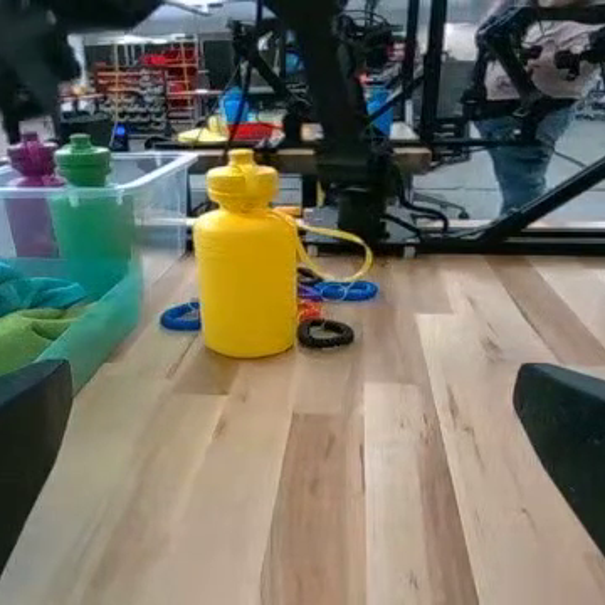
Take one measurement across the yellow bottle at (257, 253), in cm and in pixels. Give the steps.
Actual size ~ 8.8 cm
Opposite edges: (195, 253), (296, 253)
Apparent size = 296 - 195 = 101 px
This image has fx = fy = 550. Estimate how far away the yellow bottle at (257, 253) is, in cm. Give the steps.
Depth = focal length * actual size / apparent size = 550 * 8.8 / 101 = 47.9 cm
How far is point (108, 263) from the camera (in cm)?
58.8
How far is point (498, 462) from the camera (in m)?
0.360
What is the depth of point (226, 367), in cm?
48.8
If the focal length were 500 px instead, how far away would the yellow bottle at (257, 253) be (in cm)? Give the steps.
Depth = focal length * actual size / apparent size = 500 * 8.8 / 101 = 43.6 cm
